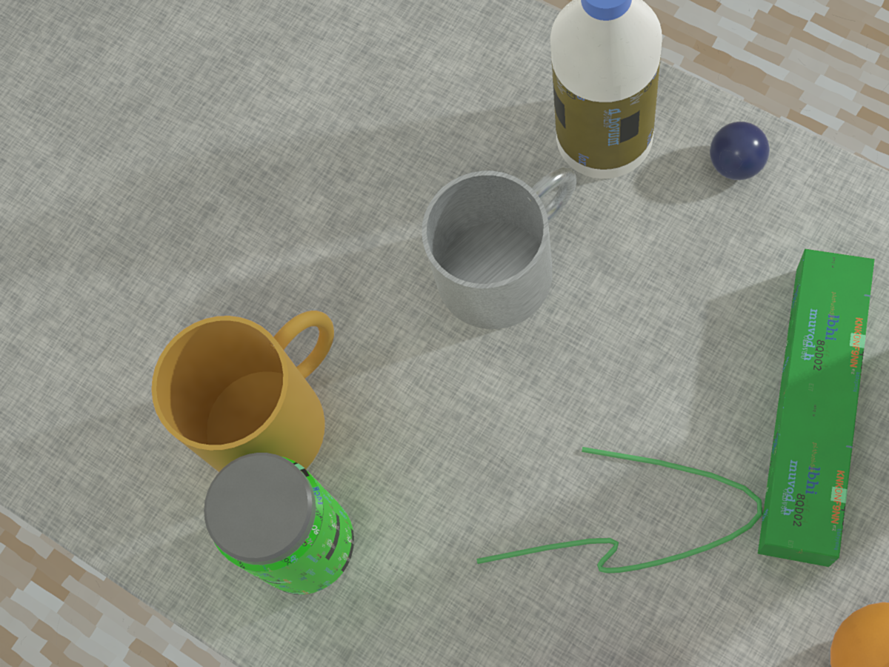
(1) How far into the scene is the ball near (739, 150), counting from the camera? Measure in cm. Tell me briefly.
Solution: About 88.0 centimetres from the camera.
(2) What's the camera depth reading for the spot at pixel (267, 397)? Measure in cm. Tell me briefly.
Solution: It's about 89.7 centimetres away.
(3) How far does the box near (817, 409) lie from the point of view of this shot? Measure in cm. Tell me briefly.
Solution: Depth: 81.9 centimetres.
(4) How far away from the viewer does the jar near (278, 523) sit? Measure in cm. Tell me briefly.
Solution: Somewhere near 74.0 centimetres.
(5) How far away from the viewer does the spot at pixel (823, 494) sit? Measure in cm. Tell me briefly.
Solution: Looks like 80.2 centimetres.
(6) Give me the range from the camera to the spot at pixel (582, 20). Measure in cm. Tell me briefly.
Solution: I'd say 78.1 centimetres.
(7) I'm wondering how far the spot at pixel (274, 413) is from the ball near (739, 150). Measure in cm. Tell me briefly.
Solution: Just about 35.6 centimetres.
